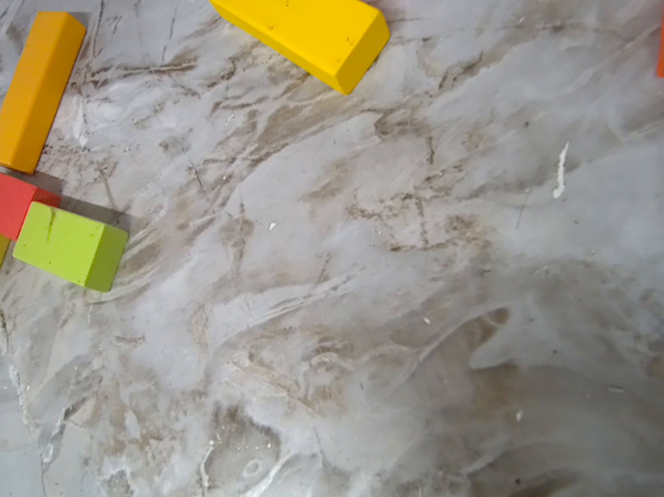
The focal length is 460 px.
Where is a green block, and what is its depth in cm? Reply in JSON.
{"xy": [70, 246], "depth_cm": 22.5}
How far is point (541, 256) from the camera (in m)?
0.152
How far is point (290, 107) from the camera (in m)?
0.206
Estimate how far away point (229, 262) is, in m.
0.203
